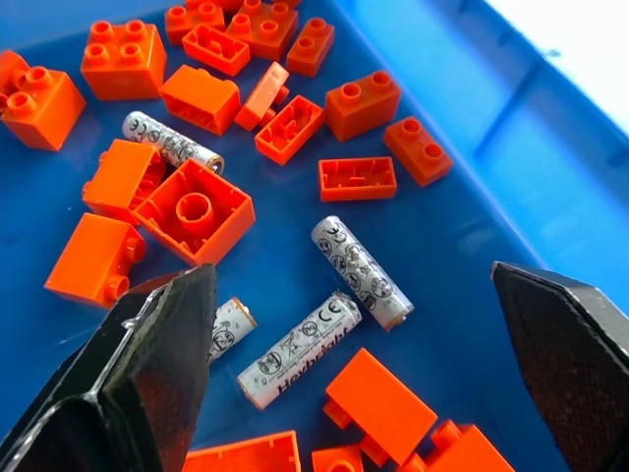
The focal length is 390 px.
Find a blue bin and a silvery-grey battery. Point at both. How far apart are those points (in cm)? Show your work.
Blue bin: at (534, 194), depth ≈ 14.1 cm
Silvery-grey battery: at (364, 274), depth ≈ 14.0 cm
Offset across the image ≈ 6.9 cm
Depth offset = 14.1 − 14.0 = 0.1 cm
Straight-line distance = √(offset across the image² + depth offset²) = √(6.9² + 0.1²) = 6.9 cm
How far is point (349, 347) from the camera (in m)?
0.141
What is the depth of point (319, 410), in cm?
13.1
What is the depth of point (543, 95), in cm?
12.5
